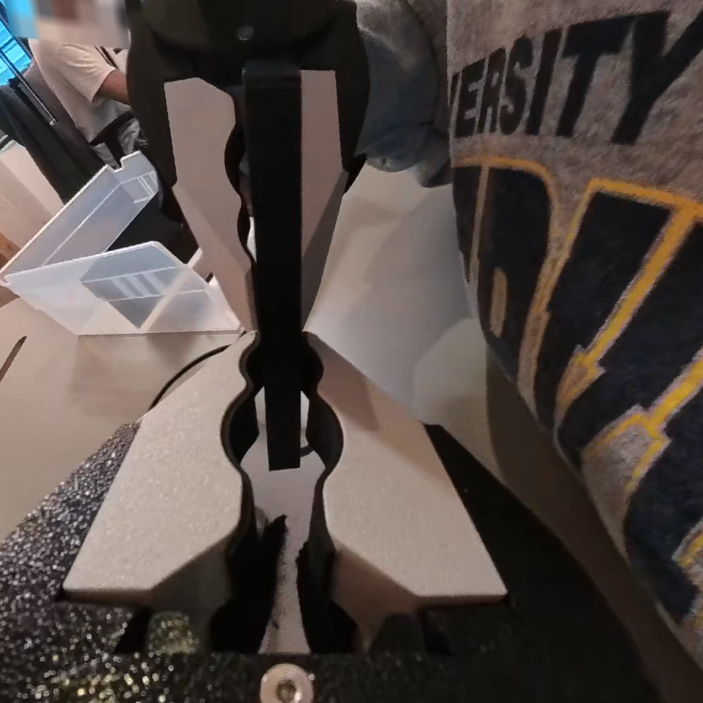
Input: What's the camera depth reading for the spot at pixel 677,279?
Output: 9.8 cm.
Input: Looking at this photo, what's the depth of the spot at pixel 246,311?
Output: 15.4 cm.
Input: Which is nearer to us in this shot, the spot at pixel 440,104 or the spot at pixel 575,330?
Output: The spot at pixel 575,330.
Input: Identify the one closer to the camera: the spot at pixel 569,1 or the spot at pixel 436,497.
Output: The spot at pixel 436,497.
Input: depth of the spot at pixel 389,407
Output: 10.2 cm.
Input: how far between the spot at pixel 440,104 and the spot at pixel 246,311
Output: 18.7 cm.
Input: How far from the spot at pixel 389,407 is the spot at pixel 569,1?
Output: 9.5 cm.
